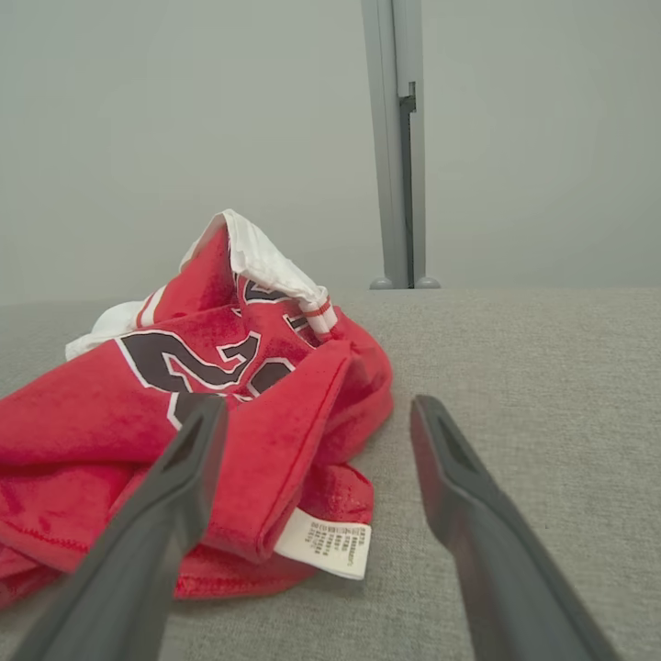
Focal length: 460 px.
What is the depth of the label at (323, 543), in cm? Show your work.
Physical span ≈ 1.6 cm
Edges: (318, 567), (328, 521)
Apparent span = √((328 − 318)² + (567 − 521)²) = 47 px
Distance from the camera = focal length × physical span / apparent span = 460 × 1.6 / 47 = 15.7 cm
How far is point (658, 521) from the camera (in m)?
0.164
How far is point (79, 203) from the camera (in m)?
0.814
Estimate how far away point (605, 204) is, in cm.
57.7
